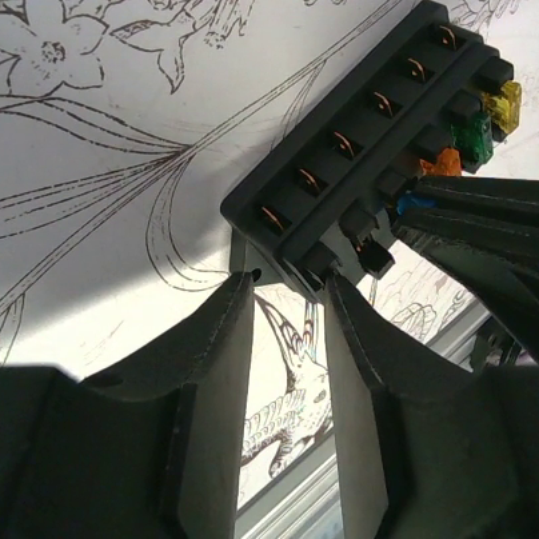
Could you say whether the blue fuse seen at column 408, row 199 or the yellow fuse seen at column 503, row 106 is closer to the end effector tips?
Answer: The blue fuse is closer.
